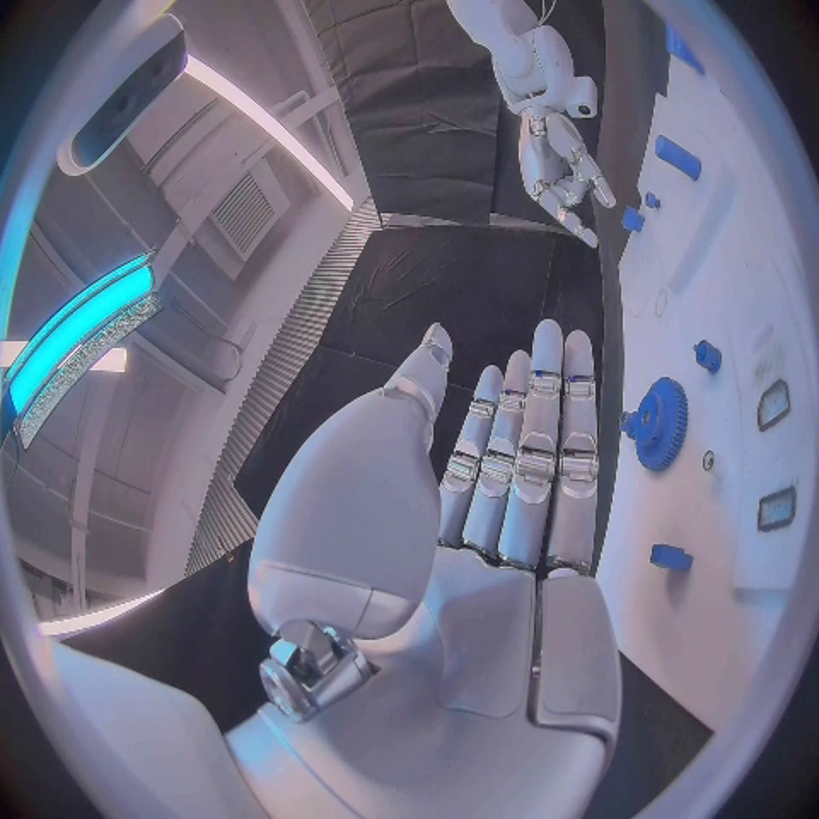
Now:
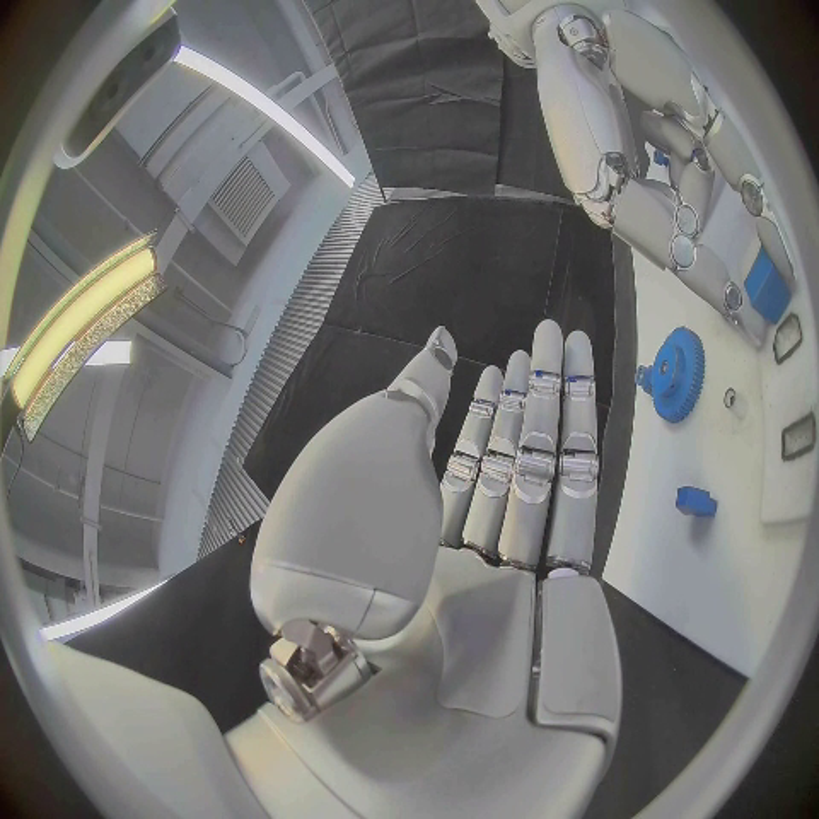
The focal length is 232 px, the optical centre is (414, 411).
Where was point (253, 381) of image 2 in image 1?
[246, 398]
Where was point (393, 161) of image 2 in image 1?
[391, 187]
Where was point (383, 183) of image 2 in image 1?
[380, 208]
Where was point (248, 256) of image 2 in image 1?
[246, 272]
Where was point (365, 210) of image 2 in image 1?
[363, 234]
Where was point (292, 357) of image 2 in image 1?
[286, 376]
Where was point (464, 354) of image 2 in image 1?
[457, 379]
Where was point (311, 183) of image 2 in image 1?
[311, 203]
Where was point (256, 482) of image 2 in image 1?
[247, 500]
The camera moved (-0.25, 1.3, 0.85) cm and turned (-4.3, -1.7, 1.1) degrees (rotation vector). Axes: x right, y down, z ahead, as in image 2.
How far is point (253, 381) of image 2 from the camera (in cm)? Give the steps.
Match in image 1: (246, 398)
Lens distortion: too large to triangulate
Depth by eye ≈ 151.3 cm
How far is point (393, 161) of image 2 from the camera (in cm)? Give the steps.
Match in image 1: (391, 187)
Lens distortion: small
Without the rotation = (391, 187) rotated by (4.3, 1.7, -1.1) degrees = (392, 152)
Disparity in y = 152 − 161 = -9 px, too small to triangulate
Depth by eye ≈ 107.3 cm
